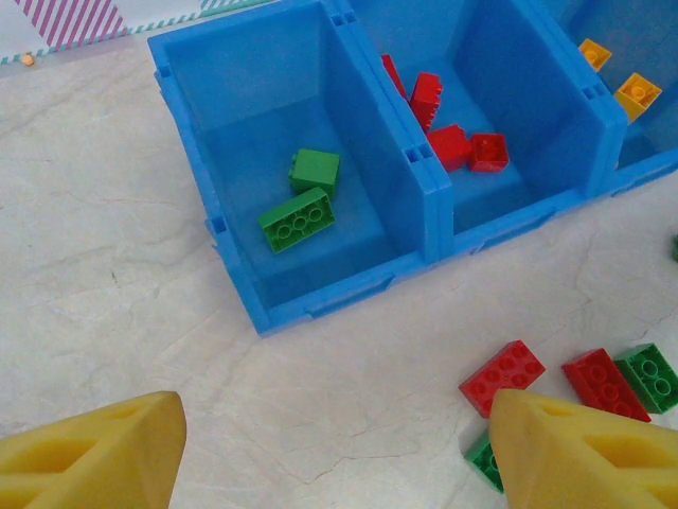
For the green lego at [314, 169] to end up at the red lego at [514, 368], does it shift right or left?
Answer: Right.
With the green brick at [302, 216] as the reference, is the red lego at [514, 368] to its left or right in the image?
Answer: Right.
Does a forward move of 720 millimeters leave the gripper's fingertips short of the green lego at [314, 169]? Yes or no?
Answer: No.
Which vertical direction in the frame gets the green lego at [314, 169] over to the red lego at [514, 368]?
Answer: Down.
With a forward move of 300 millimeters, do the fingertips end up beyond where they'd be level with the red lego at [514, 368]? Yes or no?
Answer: Yes.
